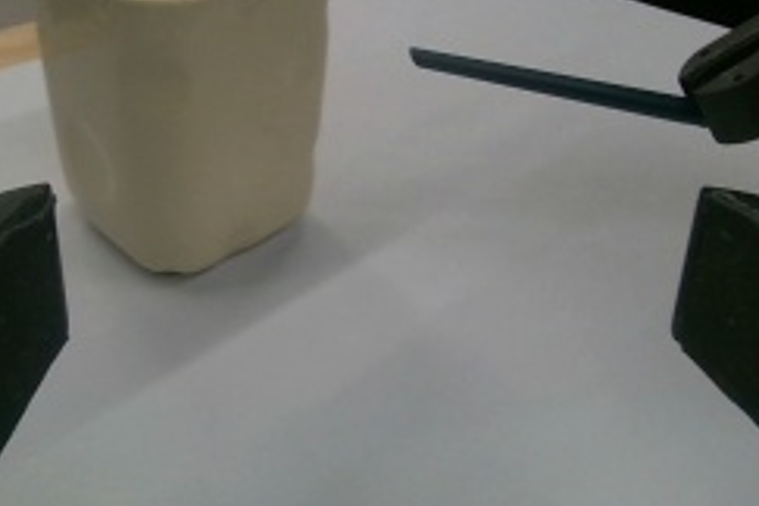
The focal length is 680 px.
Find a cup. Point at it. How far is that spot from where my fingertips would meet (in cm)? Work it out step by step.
Where the fingertips would meet: at (360, 218), depth ≈ 11.2 cm
Cup: at (145, 120), depth ≈ 20.6 cm
Ahead = object depth - fingertip depth = 20.6 - 11.2 = 9.4 cm
Right of the fingertips ≈ -5.7 cm
Down from the fingertips ≈ -2.8 cm
Distance = √(ahead² + right² + down²) = √(9.4² + (-5.7)² + (-2.8)²) = 11.3 cm
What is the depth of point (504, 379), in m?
0.224
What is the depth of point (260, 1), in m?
0.202
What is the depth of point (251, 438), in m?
0.201
